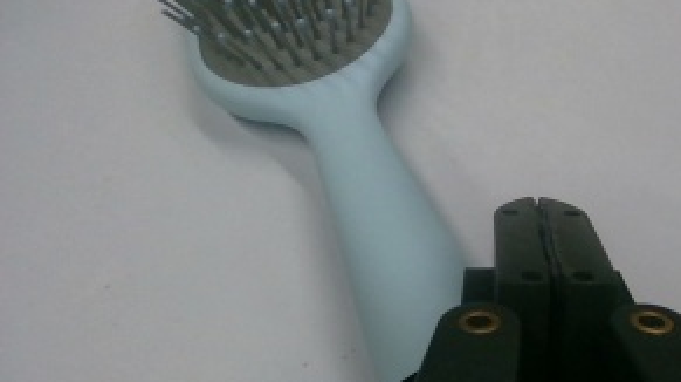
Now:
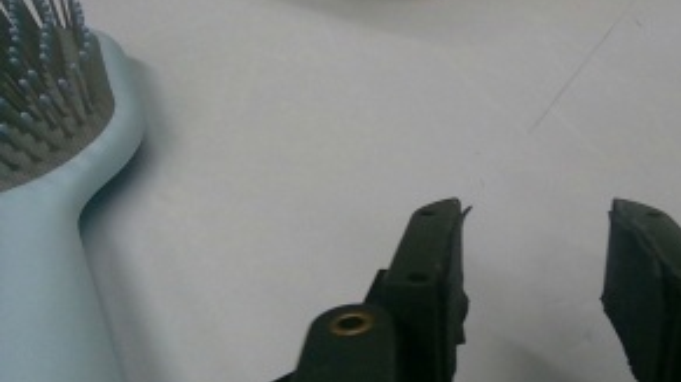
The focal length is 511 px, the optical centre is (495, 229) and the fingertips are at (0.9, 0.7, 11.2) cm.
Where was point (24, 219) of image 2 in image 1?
[334, 113]
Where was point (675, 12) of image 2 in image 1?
out of view
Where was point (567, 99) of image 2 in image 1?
out of view
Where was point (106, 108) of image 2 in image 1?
[388, 11]
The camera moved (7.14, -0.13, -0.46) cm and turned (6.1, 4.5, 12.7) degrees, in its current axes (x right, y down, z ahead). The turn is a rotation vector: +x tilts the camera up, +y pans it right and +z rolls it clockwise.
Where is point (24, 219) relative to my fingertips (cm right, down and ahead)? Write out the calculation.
Same point in image 1: (334, 113)
Lens distortion: small
With the camera's turn undone = (334, 113) rotated by (-6.1, -4.5, -12.7) degrees = (276, 209)
Disparity in x = 276 - 24 = 252 px
Pixels from centre = 276 - 495 = -219 px
Depth = (focal length × move right - pixels from centre × move ahead) / disparity = (511 × 7.14 - (-219) × (-0.46)) / 252 = (3648.54 - 100.74) / 252 = 3547.8 / 252 = 14.1 cm
Right of the camera = (x - centre x) × depth / focal length = (24 - 495) × 14.1 / 511 = -13.0 cm
Down from the camera = (y - centre y) × depth / focal length = (219 - 229) × 14.1 / 511 = -0.3 cm
Offset = (right, down, depth) - fingertips = (-13.0, -0.3, 14.1) - (0.9, 0.7, 11.2) = (-13.9, -1.0, 2.9) cm
Between the fingers? no
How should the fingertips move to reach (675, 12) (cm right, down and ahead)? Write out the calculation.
Same point in image 1: out of view, so can't triangulate
Depth by eye ≈ 22.6 cm
Right of the camera = (x - centre x) × depth / focal length = (675 - 495) × 22.6 / 511 = 8.0 cm
Down from the camera = (y - centre y) × depth / focal length = (12 - 229) × 22.6 / 511 = -9.6 cm
Offset = (right, down, depth) - fingertips = (8.0, -9.6, 22.6) - (0.9, 0.7, 11.2) = (7.1, -10.3, 11.4) cm
Between the fingers? no
